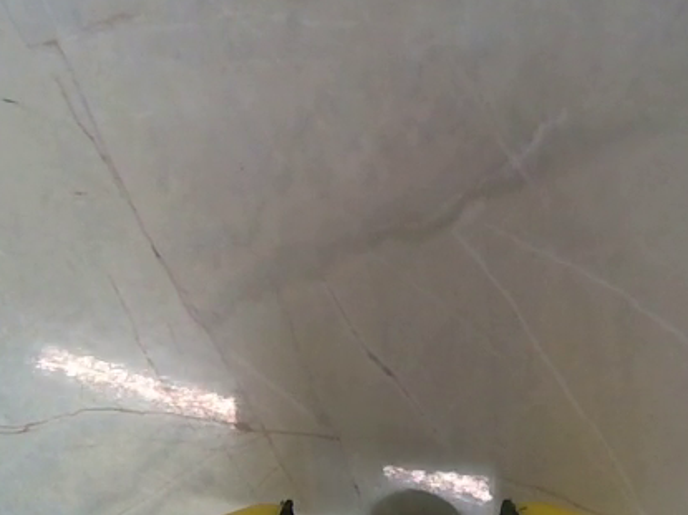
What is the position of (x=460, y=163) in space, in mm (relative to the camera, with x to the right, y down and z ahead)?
(15, -12, 82)

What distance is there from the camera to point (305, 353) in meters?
0.092

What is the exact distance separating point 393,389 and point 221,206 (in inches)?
1.37

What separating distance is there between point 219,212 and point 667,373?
0.064 meters

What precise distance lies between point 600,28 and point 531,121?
1.3cm

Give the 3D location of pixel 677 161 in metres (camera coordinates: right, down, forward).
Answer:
(0.040, -0.012, 0.077)

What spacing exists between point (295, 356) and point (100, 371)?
0.100ft

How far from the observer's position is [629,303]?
8.2 centimetres

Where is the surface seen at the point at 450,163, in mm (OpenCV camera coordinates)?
(13, -12, 82)

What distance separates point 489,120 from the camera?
0.080 meters

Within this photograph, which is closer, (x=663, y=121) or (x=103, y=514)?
(x=663, y=121)

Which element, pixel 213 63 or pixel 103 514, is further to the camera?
pixel 103 514

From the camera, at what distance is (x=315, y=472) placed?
0.097m

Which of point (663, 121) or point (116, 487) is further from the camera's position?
point (116, 487)

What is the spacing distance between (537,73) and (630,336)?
0.036 meters

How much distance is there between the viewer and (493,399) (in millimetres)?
89

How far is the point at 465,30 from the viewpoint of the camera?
7.8cm

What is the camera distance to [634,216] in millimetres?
79

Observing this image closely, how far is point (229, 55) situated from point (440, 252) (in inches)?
1.43

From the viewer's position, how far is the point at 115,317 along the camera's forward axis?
9.6cm

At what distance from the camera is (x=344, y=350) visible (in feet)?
0.299
